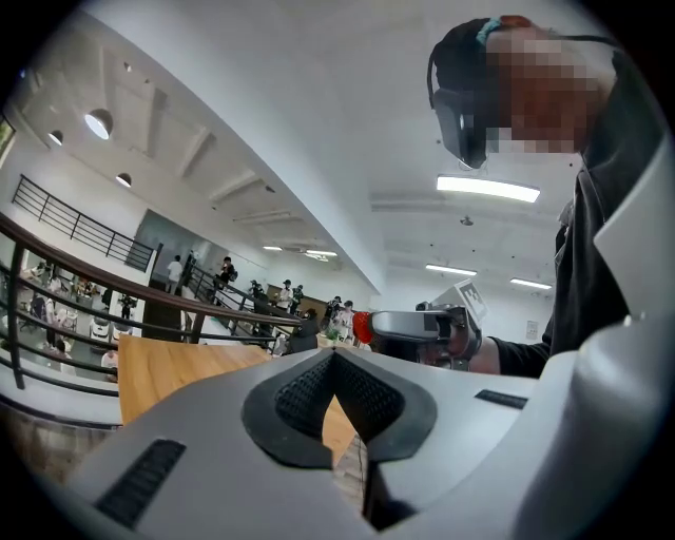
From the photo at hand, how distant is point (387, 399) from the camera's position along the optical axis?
64mm

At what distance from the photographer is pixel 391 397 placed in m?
0.06

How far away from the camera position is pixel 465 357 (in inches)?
6.51

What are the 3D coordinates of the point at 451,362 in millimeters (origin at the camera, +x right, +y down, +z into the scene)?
(153, 123, 171)

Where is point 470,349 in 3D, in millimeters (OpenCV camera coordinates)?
(174, 104, 161)

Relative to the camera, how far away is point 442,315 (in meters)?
0.18

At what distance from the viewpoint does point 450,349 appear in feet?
0.56

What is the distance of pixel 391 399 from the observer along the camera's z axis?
62mm

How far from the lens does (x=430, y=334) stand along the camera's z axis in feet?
0.53

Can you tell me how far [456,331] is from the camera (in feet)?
0.56

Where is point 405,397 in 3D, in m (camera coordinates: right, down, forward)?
(0.030, 0.057, 0.058)

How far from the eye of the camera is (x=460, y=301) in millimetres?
197
